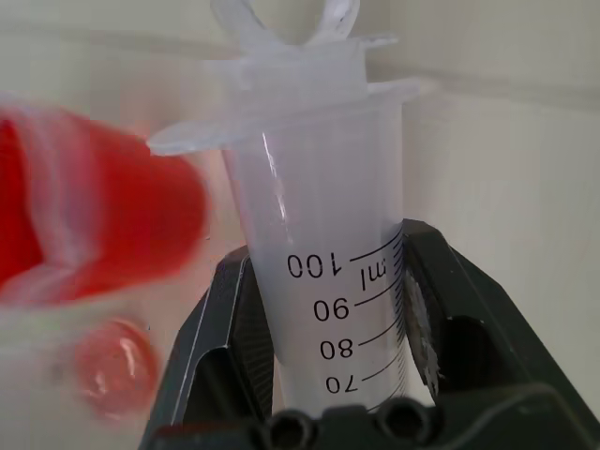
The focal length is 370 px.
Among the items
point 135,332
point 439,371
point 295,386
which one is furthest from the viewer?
point 135,332

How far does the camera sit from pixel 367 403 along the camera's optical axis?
0.288 feet

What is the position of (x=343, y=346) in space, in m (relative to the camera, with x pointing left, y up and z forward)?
(-0.010, -0.026, 0.079)

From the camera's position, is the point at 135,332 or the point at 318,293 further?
the point at 135,332

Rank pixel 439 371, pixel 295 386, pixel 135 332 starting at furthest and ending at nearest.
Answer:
pixel 135 332 → pixel 295 386 → pixel 439 371

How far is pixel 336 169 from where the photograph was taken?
6.6cm

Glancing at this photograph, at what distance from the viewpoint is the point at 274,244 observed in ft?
0.239

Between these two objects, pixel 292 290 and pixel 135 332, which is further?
pixel 135 332

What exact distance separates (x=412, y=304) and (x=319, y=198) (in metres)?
0.032

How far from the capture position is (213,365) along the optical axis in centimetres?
6.1

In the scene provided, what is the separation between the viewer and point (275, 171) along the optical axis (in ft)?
0.221

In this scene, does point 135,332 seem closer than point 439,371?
No

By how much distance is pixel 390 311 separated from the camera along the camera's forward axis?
81mm

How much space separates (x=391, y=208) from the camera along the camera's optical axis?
0.074 meters

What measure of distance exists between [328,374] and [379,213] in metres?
0.038

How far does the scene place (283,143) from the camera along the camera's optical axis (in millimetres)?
65

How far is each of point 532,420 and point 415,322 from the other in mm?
30

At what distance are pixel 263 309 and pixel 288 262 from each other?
0.018 meters

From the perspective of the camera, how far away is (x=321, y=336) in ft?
0.256

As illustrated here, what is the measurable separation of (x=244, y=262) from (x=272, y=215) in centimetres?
1.7

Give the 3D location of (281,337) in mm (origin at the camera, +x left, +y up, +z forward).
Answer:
(3, -25, 83)

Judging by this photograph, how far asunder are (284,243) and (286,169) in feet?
0.047

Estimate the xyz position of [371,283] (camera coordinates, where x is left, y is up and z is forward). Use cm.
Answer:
(-1.5, -1.2, 7.5)
